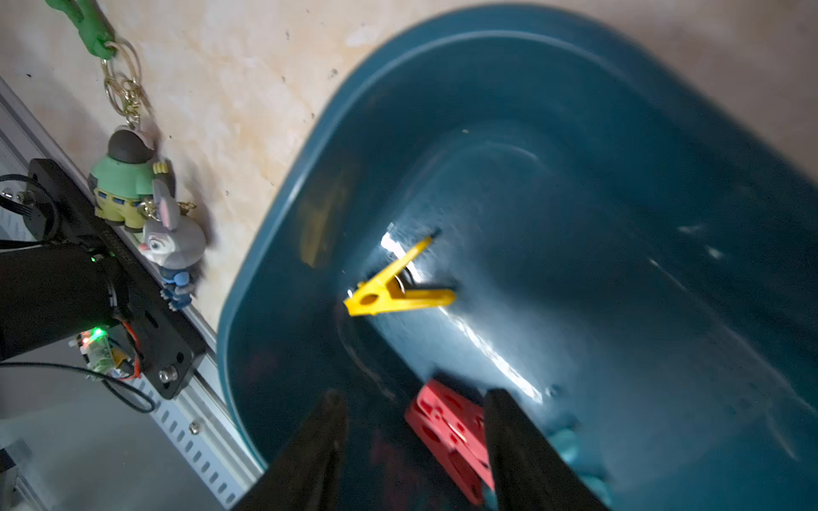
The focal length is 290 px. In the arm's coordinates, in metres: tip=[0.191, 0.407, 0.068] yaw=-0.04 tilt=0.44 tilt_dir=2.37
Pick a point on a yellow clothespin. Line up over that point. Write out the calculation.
Yellow clothespin: at (379, 297)
Where the gripper would land: (446, 342)
Offset right in the picture: about -0.030 m
Offset up in the picture: about 0.023 m
Picture right, in the arm's axes = (cos(yaw), sin(yaw)) = (cos(-0.04), sin(-0.04)) = (0.999, -0.040)
Picture up, in the arm's axes = (-sin(yaw), cos(yaw)) = (0.040, 0.999)
Move = offset right * picture right + offset up * picture up = -0.030 * (0.999, -0.040) + 0.023 * (0.040, 0.999) = (-0.029, 0.024) m
Goal = tip + move = (0.191, 0.407) + (-0.029, 0.024) = (0.162, 0.431) m
Distance to move = sqrt((-0.029)^2 + 0.024^2) = 0.038 m
Lined up before moving (within 0.02 m)? 0.038 >= 0.02, so no
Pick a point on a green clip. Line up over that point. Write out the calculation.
Green clip: at (89, 25)
Where the gripper would land: (446, 342)
Offset right in the picture: about -0.228 m
Offset up in the picture: about 0.164 m
Picture right, in the arm's axes = (cos(yaw), sin(yaw)) = (cos(-0.04), sin(-0.04)) = (0.999, -0.040)
Picture up, in the arm's axes = (-sin(yaw), cos(yaw)) = (0.040, 0.999)
Move = offset right * picture right + offset up * picture up = -0.228 * (0.999, -0.040) + 0.164 * (0.040, 0.999) = (-0.221, 0.173) m
Goal = tip + move = (0.191, 0.407) + (-0.221, 0.173) = (-0.030, 0.580) m
Distance to move = sqrt((-0.221)^2 + 0.173^2) = 0.281 m
Lined up before moving (within 0.02 m)? 0.281 >= 0.02, so no
